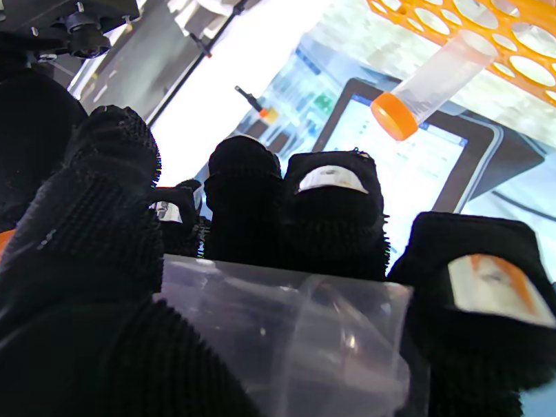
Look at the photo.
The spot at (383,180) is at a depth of 80 cm.
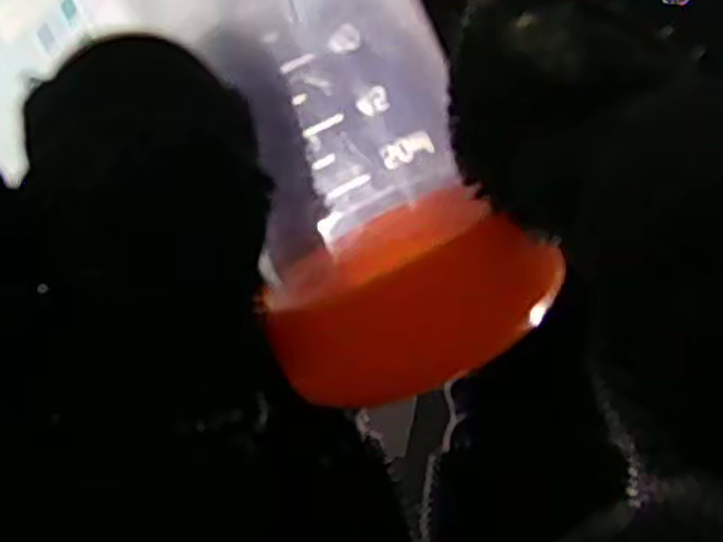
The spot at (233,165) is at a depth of 8 cm.
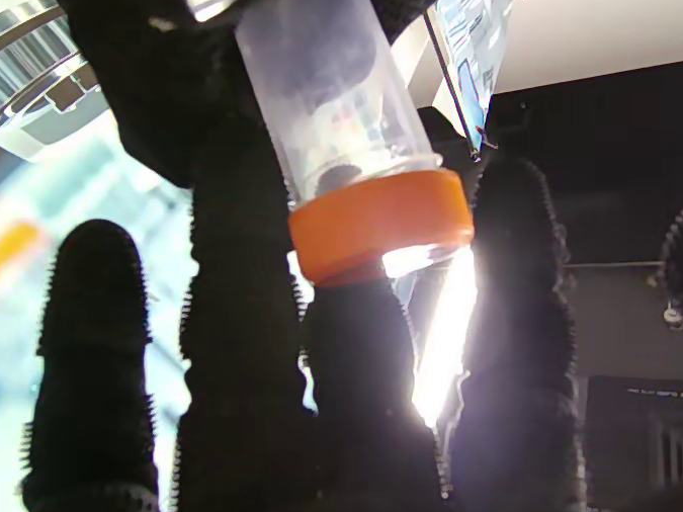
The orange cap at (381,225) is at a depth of 9 cm.
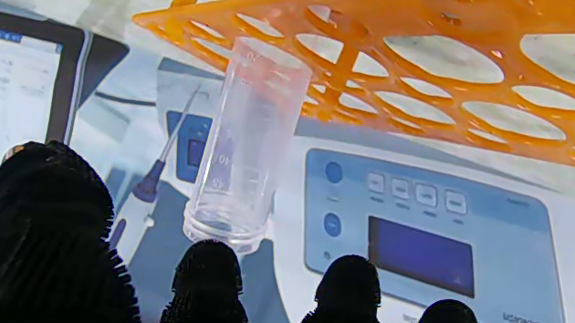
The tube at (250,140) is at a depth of 16 cm.
